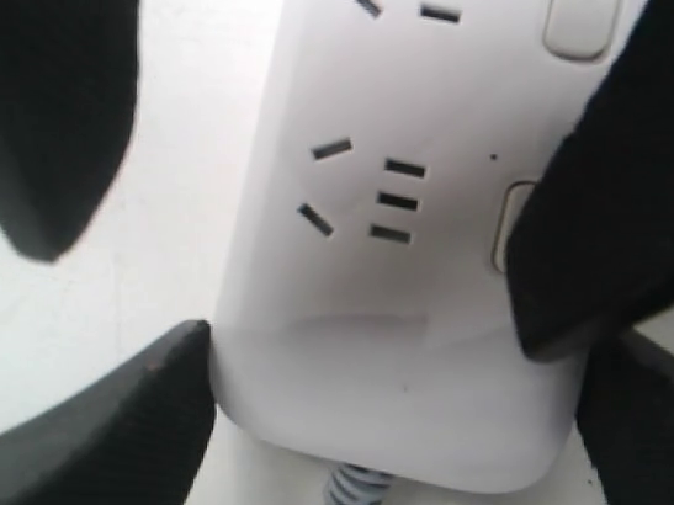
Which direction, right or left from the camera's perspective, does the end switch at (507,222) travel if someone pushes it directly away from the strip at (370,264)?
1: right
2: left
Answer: 1: right
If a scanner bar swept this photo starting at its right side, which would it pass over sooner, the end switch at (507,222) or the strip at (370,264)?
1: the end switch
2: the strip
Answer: 1: the end switch
